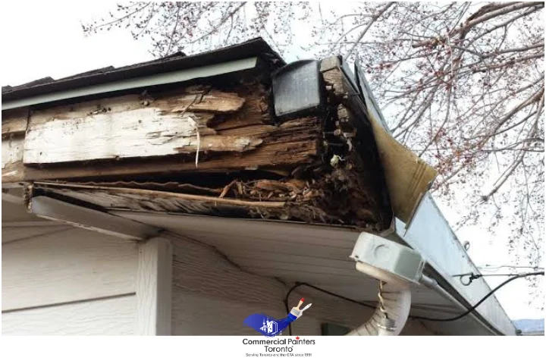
Q: real length of the electrical junction box?
[A] 0.20 meters
[B] 0.11 meters
[C] 0.36 meters
A: B
Q: What's the depth of the electrical junction box in this frame?
[A] 0.82 meters
[B] 0.54 meters
[C] 1.25 meters
A: C
